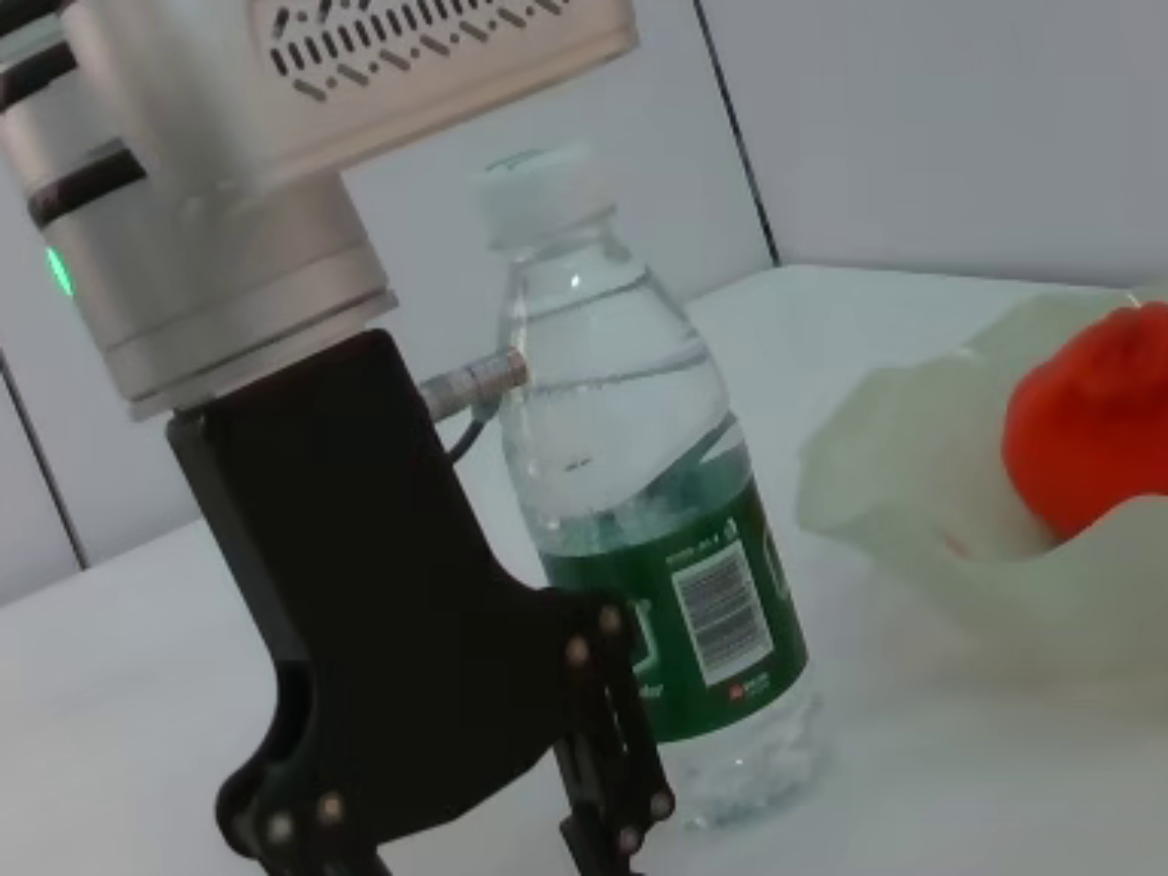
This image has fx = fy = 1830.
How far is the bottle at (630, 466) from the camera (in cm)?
46.7
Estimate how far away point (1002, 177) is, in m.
0.885
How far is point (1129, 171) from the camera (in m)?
0.810
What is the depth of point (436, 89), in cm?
32.2
